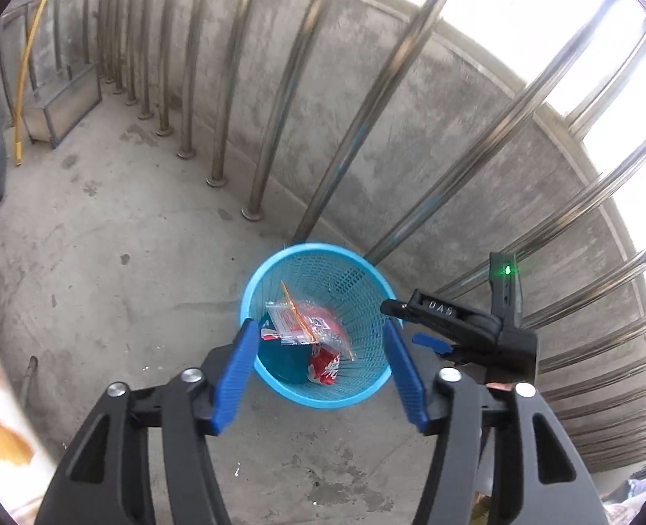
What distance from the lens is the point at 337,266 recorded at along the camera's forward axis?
1.523 ft

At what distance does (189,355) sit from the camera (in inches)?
18.73

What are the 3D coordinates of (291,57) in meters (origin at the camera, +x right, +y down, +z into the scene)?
(-0.049, -0.314, 0.325)

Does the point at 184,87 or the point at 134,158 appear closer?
the point at 184,87

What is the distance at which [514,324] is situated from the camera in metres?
0.171

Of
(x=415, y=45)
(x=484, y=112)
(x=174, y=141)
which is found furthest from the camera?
(x=174, y=141)

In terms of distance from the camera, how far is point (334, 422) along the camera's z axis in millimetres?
508

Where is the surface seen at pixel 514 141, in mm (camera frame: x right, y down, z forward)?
(317, -198, 331)

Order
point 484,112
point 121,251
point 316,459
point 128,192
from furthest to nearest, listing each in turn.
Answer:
point 128,192, point 121,251, point 316,459, point 484,112

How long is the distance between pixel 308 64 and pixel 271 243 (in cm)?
42.8

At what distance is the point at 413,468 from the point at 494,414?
0.666 meters

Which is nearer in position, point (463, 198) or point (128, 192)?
point (463, 198)

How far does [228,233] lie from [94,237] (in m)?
0.364

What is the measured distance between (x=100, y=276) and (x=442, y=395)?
2.200 ft

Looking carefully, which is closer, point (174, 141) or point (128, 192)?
point (128, 192)

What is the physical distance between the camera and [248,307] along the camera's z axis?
35.1cm

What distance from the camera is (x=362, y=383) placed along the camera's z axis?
37.5cm

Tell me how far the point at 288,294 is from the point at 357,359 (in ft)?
0.578

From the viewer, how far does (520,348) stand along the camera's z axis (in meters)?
0.153

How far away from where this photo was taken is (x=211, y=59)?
1.825 feet

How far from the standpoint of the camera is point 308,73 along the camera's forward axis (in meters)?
0.465

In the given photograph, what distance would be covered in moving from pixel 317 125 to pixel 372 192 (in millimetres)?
195

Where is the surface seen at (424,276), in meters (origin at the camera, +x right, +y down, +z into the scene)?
(0.254, 0.035, 0.645)
